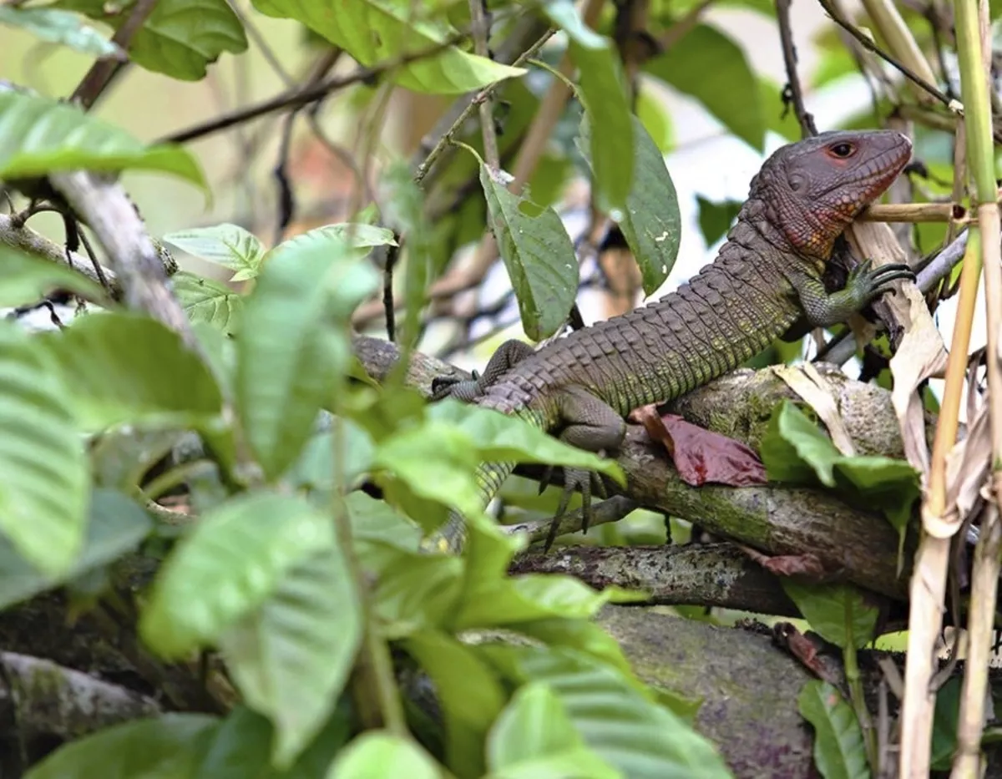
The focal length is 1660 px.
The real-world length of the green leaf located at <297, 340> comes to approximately 132 mm.
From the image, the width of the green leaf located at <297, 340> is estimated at 58 mm.
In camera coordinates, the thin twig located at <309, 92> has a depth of 1111 mm.
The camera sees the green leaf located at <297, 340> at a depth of 852 mm.
